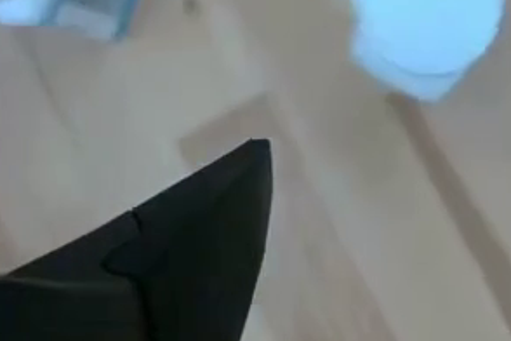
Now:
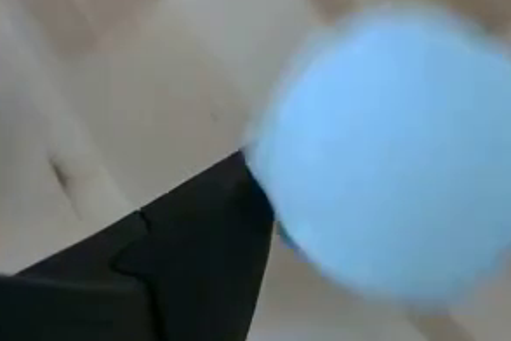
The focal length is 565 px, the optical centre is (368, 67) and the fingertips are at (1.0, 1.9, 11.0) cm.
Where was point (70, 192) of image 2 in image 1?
[197, 18]
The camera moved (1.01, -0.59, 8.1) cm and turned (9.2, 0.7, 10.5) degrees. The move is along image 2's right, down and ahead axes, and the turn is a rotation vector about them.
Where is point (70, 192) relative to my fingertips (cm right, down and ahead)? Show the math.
Same point in image 1: (197, 18)
Lens distortion: small
Corrected for the turn = (197, 18) rotated by (-9.2, -0.7, -10.5) degrees = (191, 141)
Disparity in x = 191 - 70 = 121 px
Pixels from centre = 191 - 368 = -177 px
Depth = (focal length * move right - pixels from centre * move ahead) / disparity = (565 * 1.01 - (-177) * 8.1) / 121 = (570.65 - (-1433.7)) / 121 = 2004.35 / 121 = 16.6 cm
Right of the camera = (x - centre x) * depth / focal length = (70 - 368) * 16.6 / 565 = -8.8 cm
Down from the camera = (y - centre y) * depth / focal length = (192 - 67) * 16.6 / 565 = 3.7 cm
From the fingertips = (right, down, depth) - fingertips = (-8.8, 3.7, 16.6) - (1.0, 1.9, 11.0) = (-9.8, 1.8, 5.6) cm
Between the fingers? no
